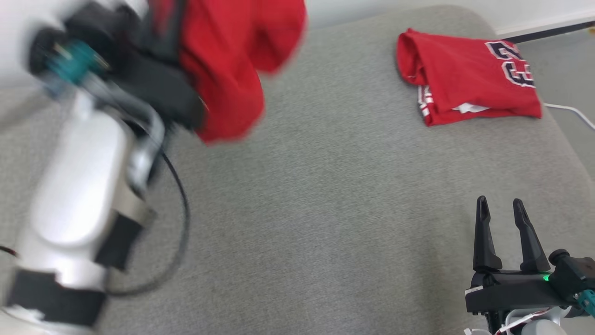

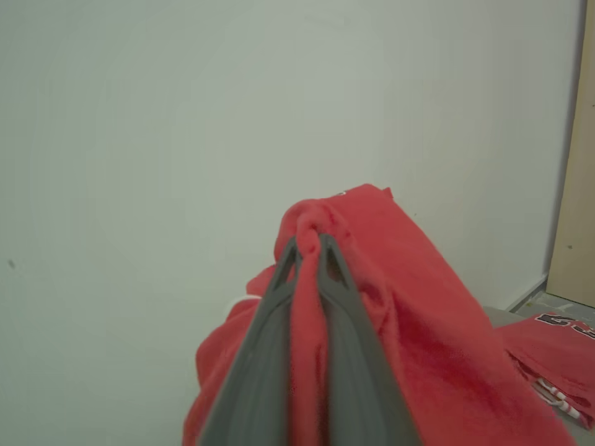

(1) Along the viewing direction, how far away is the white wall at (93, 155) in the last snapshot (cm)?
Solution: about 32.1 cm
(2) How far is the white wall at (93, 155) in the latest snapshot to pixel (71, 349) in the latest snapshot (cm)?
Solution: about 21.6 cm
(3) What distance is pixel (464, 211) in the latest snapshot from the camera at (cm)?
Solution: about 71.3 cm
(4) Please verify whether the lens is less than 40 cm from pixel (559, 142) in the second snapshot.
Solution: no
